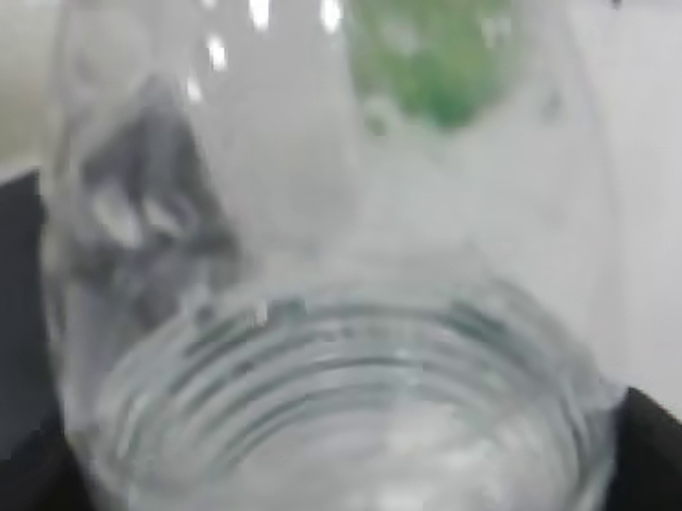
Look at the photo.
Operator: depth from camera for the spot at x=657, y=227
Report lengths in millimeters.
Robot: 239 mm
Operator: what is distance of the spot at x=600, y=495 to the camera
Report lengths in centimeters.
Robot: 11.3 cm
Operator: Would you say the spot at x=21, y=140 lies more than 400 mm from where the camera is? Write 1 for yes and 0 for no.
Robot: 0
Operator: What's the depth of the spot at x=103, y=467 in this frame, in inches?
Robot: 4.5 in
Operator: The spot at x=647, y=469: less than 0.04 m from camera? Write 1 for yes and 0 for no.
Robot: 0
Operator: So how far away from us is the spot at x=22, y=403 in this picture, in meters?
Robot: 0.178 m
